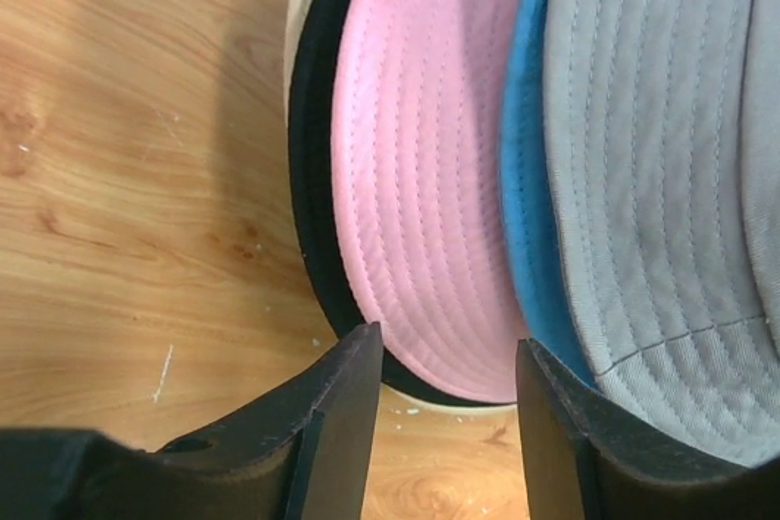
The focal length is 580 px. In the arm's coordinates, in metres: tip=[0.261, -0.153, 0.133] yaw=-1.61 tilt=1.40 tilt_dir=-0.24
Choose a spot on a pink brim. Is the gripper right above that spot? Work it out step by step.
Pink brim: at (434, 6)
Spot straight below the gripper: (211, 405)
Gap right in the image ≈ -0.028 m, after correcting for the viewing angle (in raw pixels, the point is right of the landing spot)
Gap up in the image ≈ 0.089 m
Image right, in the arm's axes = (cos(yaw), sin(yaw)) = (cos(-1.61), sin(-1.61)) = (-0.039, -0.999)
Image up, in the arm's axes = (-sin(yaw), cos(yaw)) = (0.999, -0.039)
Move = gap right × image right + gap up × image up = -0.028 × (-0.039, -0.999) + 0.089 × (0.999, -0.039) = (0.090, 0.025) m
New position = tip + move = (0.261, -0.153) + (0.090, 0.025) = (0.351, -0.128) m
Distance to move = √(0.090² + 0.025²) = 0.093 m
Lined up (within 0.02 m)? 0.093 ≥ 0.02, so no
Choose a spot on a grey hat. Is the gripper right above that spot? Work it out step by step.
Grey hat: at (727, 68)
Spot straight below the gripper: (211, 405)
Gap right in the image ≈ 0.017 m
Gap up in the image ≈ 0.062 m
Image right, in the arm's axes = (cos(yaw), sin(yaw)) = (cos(-1.61), sin(-1.61)) = (-0.039, -0.999)
Image up, in the arm's axes = (-sin(yaw), cos(yaw)) = (0.999, -0.039)
Move = gap right × image right + gap up × image up = 0.017 × (-0.039, -0.999) + 0.062 × (0.999, -0.039) = (0.061, -0.019) m
New position = tip + move = (0.261, -0.153) + (0.061, -0.019) = (0.322, -0.172) m
Distance to move = √(0.061² + (-0.019)²) = 0.064 m
Lined up (within 0.02 m)? 0.064 ≥ 0.02, so no
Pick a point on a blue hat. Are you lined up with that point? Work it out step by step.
Blue hat: at (525, 203)
Spot straight below the gripper: (211, 405)
Gap right in the image ≈ 0.006 m
Gap up in the image ≈ 0.039 m
Image right, in the arm's axes = (cos(yaw), sin(yaw)) = (cos(-1.61), sin(-1.61)) = (-0.039, -0.999)
Image up, in the arm's axes = (-sin(yaw), cos(yaw)) = (0.999, -0.039)
Move = gap right × image right + gap up × image up = 0.006 × (-0.039, -0.999) + 0.039 × (0.999, -0.039) = (0.039, -0.008) m
New position = tip + move = (0.261, -0.153) + (0.039, -0.008) = (0.300, -0.161) m
Distance to move = √(0.039² + (-0.008)²) = 0.040 m
Lined up (within 0.02 m)? 0.040 ≥ 0.02, so no
